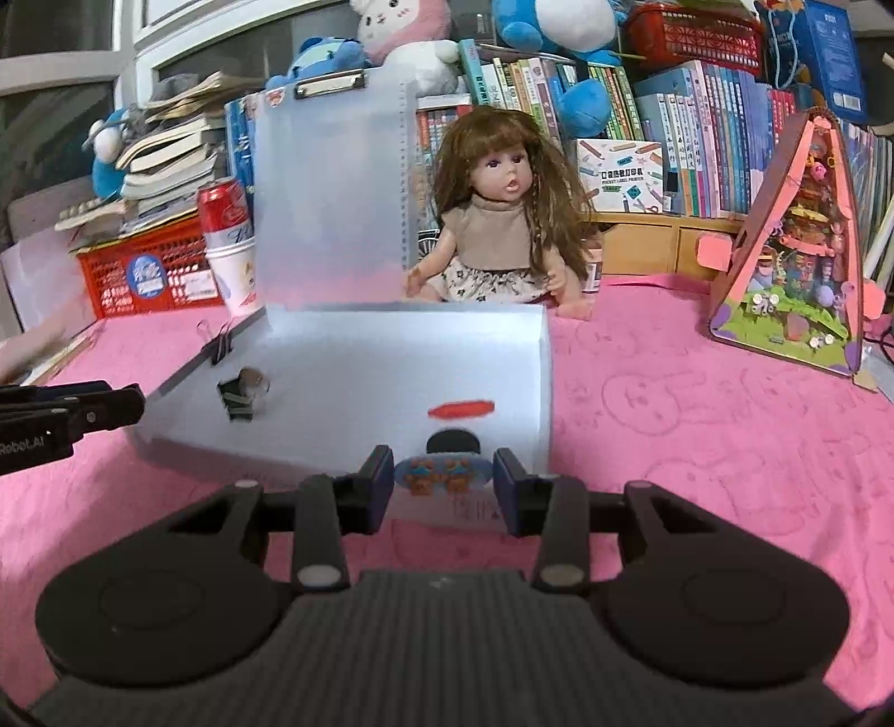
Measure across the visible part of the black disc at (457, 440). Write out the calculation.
True size ≈ 3.3 cm
Edge pixels: (427, 440), (479, 441)
Size in the image = √((479 - 427)² + (441 - 440)²) = 52 px
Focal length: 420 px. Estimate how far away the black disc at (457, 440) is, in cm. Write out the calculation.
Distance from the camera = focal length · true size / size in the image = 420 · 3.3 / 52 = 26.7 cm
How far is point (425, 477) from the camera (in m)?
0.142
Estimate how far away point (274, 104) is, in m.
0.451
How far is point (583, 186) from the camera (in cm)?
47.4
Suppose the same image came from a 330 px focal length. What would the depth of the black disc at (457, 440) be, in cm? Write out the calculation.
Distance from the camera = focal length · true size / size in the image = 330 · 3.3 / 52 = 20.9 cm
